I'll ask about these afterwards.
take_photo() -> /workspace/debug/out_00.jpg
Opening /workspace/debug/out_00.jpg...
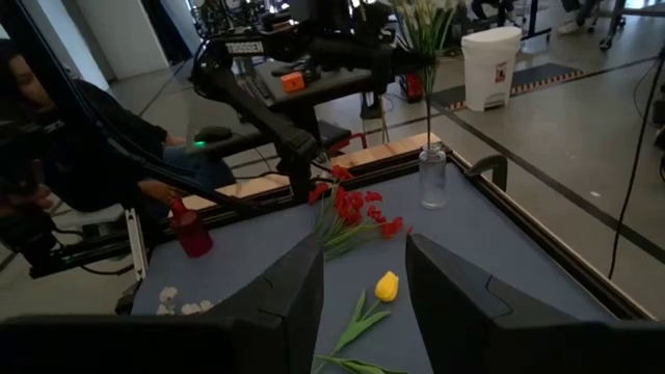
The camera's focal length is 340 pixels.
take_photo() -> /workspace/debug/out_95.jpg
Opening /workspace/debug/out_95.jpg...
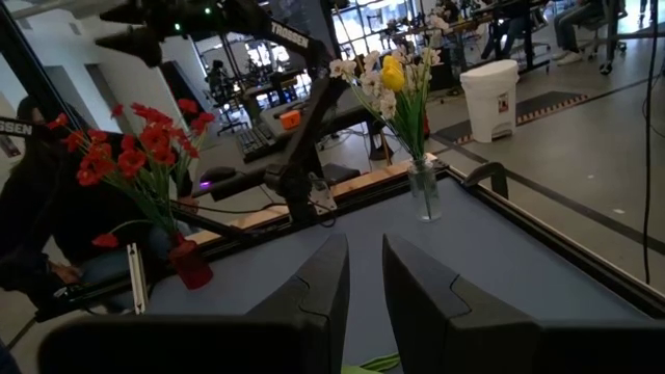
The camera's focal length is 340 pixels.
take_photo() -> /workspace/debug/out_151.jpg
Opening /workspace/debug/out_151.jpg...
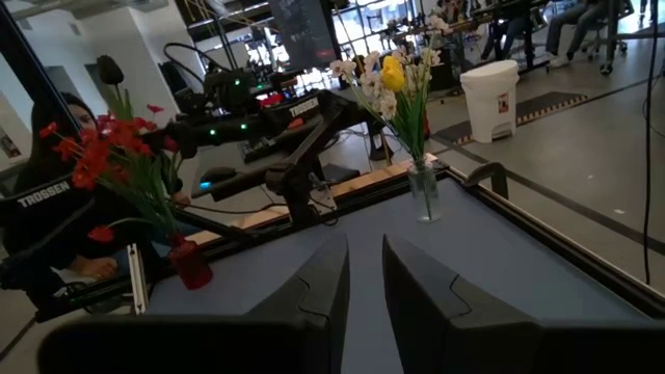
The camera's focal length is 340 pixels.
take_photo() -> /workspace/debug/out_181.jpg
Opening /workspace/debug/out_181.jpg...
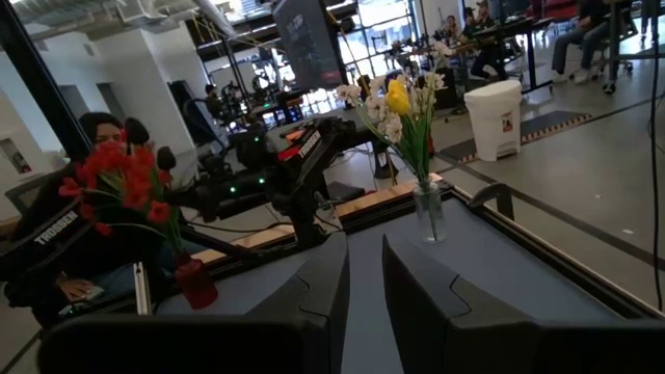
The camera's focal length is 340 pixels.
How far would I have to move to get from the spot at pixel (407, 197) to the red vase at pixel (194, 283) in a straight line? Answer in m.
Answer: 0.54
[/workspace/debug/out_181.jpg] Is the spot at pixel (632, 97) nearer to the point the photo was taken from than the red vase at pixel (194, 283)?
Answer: No
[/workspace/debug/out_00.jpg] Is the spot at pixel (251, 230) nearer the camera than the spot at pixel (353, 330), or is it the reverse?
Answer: spot at pixel (353, 330)
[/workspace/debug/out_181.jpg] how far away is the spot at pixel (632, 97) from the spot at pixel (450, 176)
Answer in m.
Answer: 2.25
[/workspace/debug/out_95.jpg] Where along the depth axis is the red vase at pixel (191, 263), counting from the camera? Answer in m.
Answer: 0.69
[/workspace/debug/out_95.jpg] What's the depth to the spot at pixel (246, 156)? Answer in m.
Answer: 1.19
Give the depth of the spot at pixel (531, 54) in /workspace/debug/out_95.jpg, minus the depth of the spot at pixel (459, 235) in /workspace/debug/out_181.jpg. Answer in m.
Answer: 3.64
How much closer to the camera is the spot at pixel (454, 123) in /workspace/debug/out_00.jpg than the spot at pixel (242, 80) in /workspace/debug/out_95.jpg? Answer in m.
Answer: 1.37
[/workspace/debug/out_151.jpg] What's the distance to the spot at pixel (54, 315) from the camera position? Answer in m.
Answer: 0.76
